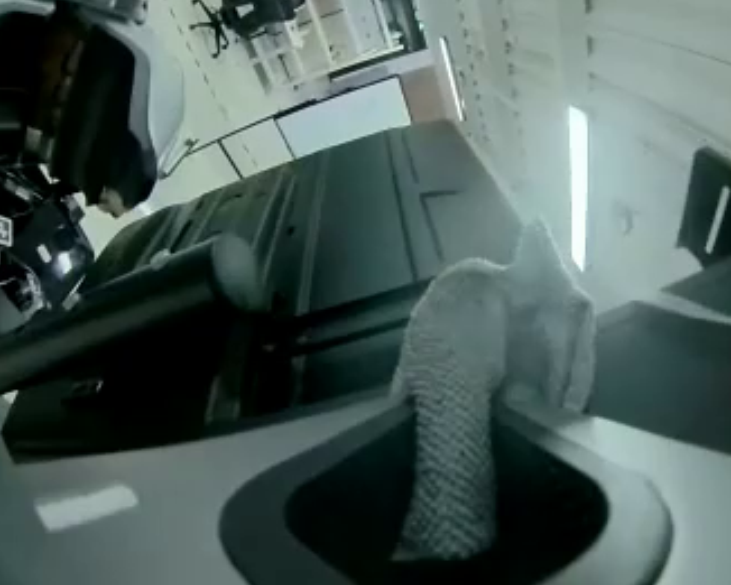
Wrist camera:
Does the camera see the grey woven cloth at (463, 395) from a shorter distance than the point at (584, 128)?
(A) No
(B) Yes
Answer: B
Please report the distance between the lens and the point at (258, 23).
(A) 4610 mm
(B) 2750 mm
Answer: B
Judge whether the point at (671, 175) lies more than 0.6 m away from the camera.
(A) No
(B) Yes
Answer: B
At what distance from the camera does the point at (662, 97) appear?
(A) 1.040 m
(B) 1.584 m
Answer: A
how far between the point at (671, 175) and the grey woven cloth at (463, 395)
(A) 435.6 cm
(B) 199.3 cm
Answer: B
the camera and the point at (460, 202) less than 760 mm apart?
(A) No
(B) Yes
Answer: B
